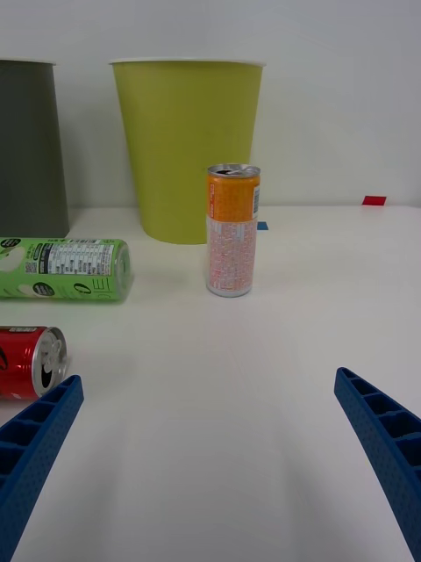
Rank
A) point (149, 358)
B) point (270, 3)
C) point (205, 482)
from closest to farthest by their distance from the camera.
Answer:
point (205, 482) → point (149, 358) → point (270, 3)

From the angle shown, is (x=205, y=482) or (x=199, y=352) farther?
(x=199, y=352)

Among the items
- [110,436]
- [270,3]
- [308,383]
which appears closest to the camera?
[110,436]

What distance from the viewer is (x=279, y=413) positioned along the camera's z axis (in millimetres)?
249

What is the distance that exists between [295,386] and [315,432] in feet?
0.136

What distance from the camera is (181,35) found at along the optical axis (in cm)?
51.4

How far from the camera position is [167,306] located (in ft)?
1.200

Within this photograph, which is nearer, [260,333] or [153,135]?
[260,333]

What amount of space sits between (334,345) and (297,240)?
0.788ft

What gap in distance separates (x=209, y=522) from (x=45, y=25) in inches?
25.38

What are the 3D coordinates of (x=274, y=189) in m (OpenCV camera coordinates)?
(0.124, -0.175, 0.649)

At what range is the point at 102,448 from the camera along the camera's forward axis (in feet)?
0.733

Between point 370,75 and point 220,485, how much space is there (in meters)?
0.631

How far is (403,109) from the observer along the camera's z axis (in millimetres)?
585

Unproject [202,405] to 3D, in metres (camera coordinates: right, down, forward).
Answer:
(-0.005, 0.091, 0.255)

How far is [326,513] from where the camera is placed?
0.625ft

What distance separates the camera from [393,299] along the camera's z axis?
0.380 metres

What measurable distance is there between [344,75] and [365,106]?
64 millimetres

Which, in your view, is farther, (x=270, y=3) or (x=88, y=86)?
(x=88, y=86)

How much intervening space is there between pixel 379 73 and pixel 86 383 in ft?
2.064

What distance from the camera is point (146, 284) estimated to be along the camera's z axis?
403 millimetres

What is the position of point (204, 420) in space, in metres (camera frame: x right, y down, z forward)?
(-0.003, 0.098, 0.243)

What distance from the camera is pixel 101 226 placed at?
56.0cm
